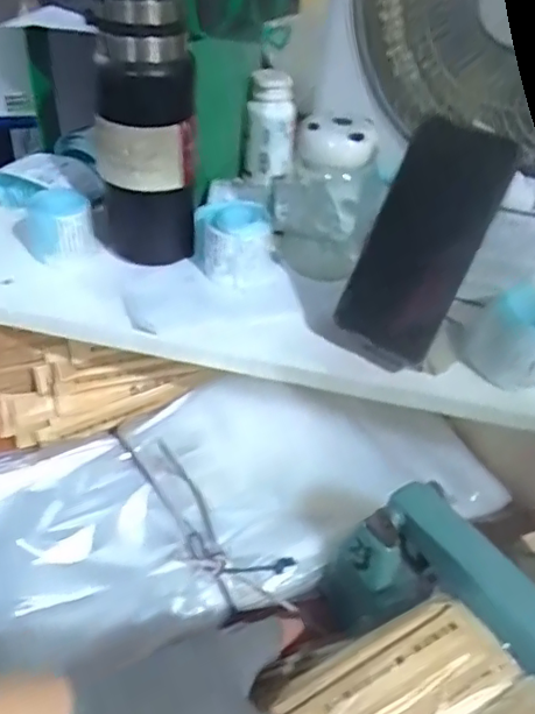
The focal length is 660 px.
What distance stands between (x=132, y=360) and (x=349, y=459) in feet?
0.728

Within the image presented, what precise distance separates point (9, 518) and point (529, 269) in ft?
1.470

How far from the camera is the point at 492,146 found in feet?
1.416

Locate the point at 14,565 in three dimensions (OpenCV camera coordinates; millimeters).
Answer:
(-181, 149, 463)

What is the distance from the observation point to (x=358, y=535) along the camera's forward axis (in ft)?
1.430

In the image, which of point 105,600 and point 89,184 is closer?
point 105,600

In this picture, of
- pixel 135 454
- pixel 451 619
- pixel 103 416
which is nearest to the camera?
pixel 451 619

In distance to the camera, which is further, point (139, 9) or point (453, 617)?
point (139, 9)

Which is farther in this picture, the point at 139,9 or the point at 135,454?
the point at 135,454

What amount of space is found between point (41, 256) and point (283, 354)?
9.26 inches

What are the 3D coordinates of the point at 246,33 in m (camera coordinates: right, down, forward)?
(-0.019, -0.297, 0.610)

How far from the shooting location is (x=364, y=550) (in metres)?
0.433

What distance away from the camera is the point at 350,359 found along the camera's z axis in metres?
0.507

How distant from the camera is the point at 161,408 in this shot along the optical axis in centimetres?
56.5

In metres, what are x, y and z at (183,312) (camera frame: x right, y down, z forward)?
(-0.069, -0.036, 0.540)

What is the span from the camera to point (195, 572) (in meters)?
0.440

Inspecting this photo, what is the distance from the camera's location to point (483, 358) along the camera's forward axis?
19.27 inches

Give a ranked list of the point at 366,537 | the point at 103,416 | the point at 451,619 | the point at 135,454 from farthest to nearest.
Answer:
the point at 103,416, the point at 135,454, the point at 366,537, the point at 451,619

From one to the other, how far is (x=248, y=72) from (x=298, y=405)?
0.348 meters

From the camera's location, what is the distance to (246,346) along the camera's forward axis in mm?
508

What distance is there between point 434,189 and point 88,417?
350 millimetres

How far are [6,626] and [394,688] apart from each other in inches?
10.20

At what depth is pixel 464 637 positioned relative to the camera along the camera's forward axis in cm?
35.8
